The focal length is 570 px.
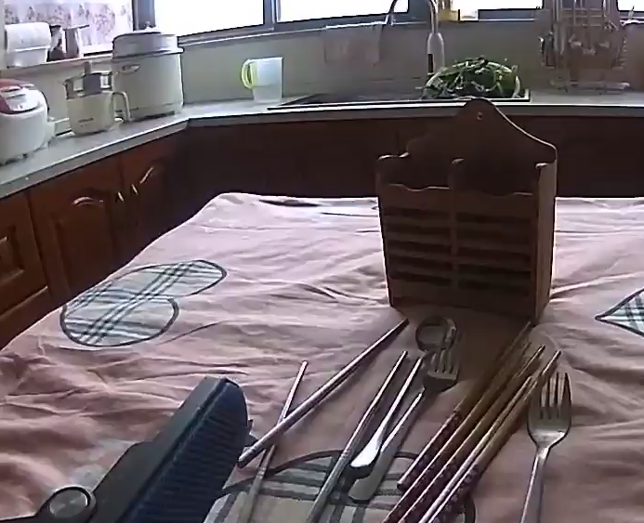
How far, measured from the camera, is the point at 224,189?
185.5 centimetres

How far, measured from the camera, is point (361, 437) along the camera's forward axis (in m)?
0.359

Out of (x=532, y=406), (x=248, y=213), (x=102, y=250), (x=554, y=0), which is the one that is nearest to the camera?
(x=532, y=406)

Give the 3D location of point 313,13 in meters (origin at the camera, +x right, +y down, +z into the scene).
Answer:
(-0.078, -1.049, 2.307)

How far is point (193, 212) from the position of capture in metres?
1.896

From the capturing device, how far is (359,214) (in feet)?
2.643

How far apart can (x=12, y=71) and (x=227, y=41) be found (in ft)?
3.100

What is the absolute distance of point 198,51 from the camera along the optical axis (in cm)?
234.3

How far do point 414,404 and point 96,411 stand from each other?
9.53 inches

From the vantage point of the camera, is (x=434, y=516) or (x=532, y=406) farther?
(x=532, y=406)

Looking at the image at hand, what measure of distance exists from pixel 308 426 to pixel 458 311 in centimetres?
19.4

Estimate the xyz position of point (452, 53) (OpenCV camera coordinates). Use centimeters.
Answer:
(45.0, -75.5, 194.1)

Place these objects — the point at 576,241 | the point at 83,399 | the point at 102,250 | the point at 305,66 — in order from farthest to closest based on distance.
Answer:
the point at 305,66, the point at 102,250, the point at 576,241, the point at 83,399

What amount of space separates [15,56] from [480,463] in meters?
1.974

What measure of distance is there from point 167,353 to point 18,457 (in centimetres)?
16.8

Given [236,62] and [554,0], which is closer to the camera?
[554,0]

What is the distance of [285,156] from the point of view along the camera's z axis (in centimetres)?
173.4

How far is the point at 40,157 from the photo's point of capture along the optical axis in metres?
1.381

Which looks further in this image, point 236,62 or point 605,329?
point 236,62

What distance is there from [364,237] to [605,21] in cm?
144.2

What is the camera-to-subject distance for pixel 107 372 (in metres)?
0.464

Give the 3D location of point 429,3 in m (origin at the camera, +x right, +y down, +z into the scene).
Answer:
(0.339, -0.892, 1.816)

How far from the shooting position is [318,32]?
211.1cm
